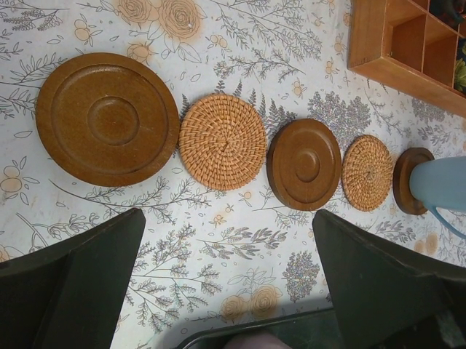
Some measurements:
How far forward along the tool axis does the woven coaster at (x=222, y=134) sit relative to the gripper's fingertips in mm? 134 millimetres
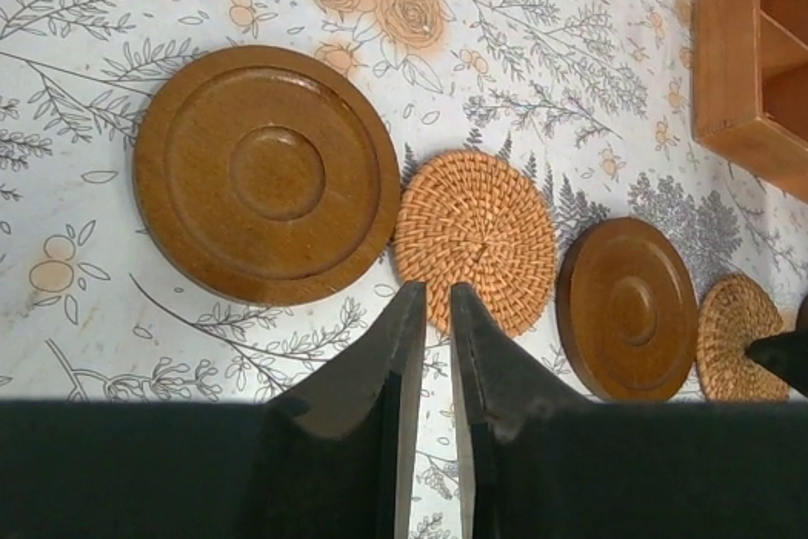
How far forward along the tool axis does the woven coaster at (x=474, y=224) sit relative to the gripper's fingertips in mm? 108 millimetres
